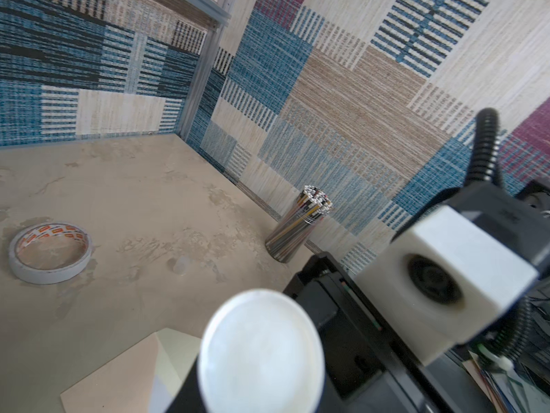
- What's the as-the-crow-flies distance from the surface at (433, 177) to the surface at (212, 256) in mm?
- 573 mm
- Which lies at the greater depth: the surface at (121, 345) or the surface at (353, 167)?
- the surface at (353, 167)
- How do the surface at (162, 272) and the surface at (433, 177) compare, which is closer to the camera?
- the surface at (162, 272)
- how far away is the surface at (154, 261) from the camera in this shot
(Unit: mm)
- 414 mm
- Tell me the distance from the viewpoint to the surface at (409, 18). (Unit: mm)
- 532 mm
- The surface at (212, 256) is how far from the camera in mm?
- 497 mm
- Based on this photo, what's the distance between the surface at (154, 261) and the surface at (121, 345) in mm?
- 139 mm
